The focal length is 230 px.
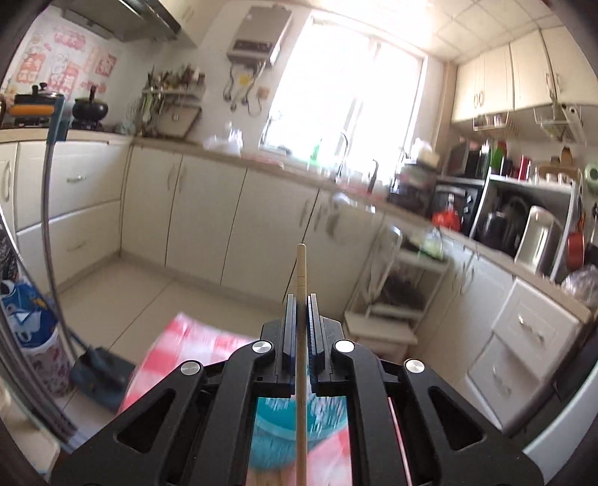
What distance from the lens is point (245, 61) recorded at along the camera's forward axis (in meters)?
1.285

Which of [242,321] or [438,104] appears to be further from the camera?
[438,104]

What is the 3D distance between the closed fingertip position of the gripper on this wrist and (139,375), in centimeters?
34.4

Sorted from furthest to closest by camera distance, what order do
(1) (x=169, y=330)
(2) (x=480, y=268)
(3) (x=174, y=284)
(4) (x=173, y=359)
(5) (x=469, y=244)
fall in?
1. (3) (x=174, y=284)
2. (5) (x=469, y=244)
3. (2) (x=480, y=268)
4. (1) (x=169, y=330)
5. (4) (x=173, y=359)

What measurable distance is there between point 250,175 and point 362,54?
153.1 cm

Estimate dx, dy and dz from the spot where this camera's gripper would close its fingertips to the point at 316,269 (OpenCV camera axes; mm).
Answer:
(102, 108, 1117)

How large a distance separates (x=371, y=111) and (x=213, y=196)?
4.579 feet

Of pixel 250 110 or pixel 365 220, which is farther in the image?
pixel 250 110

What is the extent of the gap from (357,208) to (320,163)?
763mm

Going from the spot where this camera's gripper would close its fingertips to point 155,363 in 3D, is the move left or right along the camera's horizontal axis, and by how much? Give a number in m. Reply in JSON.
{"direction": "left", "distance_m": 0.246}

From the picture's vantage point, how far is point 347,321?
974 mm

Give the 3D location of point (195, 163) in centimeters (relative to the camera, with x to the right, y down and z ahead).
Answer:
(-53.4, -41.4, 107.3)

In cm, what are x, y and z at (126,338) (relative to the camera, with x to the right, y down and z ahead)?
(-73.5, 41.0, 72.9)

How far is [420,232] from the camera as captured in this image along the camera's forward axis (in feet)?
3.517

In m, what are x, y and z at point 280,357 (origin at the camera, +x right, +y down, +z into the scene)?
(-0.006, 0.041, 0.076)

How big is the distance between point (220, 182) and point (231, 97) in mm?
848

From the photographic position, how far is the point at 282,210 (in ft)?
3.791

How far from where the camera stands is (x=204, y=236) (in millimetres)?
1192

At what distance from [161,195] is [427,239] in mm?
1429

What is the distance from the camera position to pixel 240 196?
44.55 inches

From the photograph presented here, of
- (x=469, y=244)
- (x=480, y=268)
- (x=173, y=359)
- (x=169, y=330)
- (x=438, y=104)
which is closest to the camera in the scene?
(x=173, y=359)

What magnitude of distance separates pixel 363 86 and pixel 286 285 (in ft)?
5.407

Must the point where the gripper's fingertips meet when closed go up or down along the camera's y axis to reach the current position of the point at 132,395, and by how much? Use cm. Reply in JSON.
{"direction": "down", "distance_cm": 19.8}

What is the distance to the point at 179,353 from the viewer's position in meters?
0.353

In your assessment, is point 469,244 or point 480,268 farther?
point 469,244

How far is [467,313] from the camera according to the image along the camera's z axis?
0.798 metres

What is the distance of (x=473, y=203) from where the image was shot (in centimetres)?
107.6
